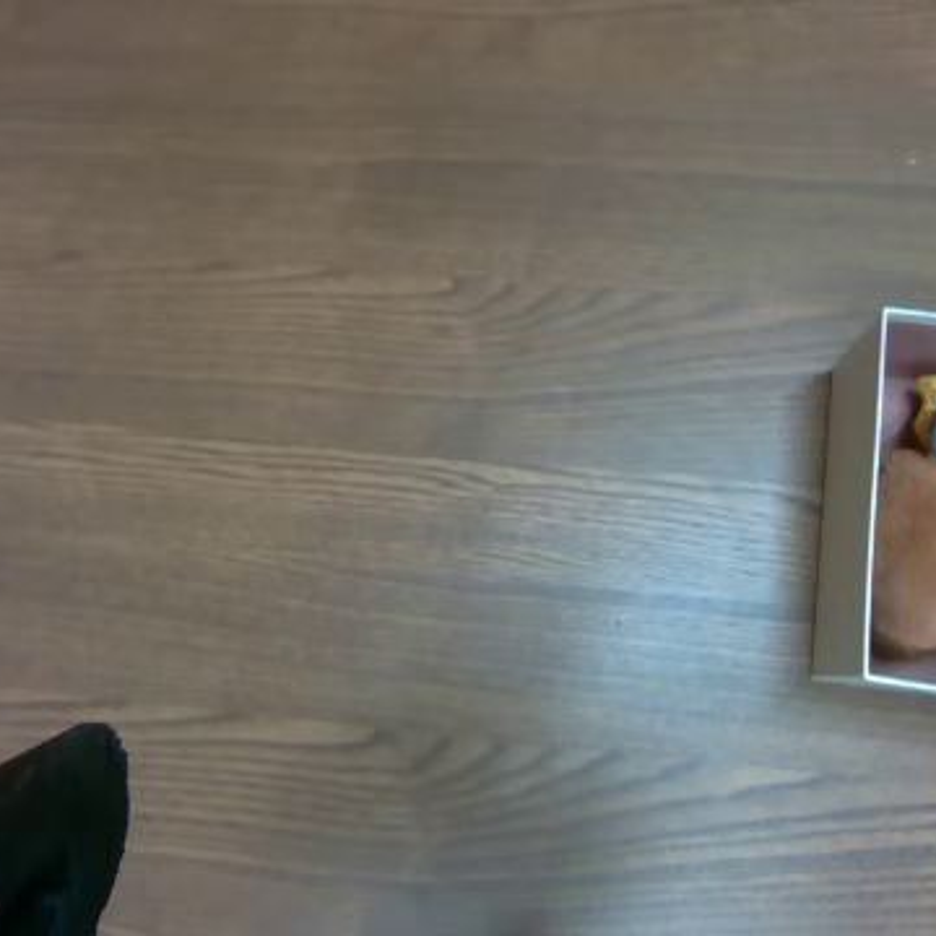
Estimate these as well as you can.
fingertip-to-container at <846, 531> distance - 0.394 m
